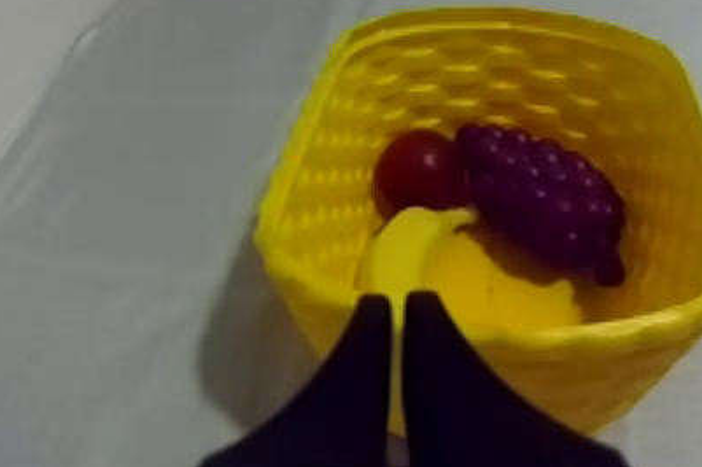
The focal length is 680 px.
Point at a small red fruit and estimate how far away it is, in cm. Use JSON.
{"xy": [415, 167], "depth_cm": 37.6}
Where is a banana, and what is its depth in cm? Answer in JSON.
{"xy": [403, 250], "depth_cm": 33.9}
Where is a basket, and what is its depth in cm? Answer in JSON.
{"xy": [667, 329], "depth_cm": 20.2}
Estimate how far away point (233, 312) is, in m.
0.352
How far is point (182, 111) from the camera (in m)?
0.519
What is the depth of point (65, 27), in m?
0.587
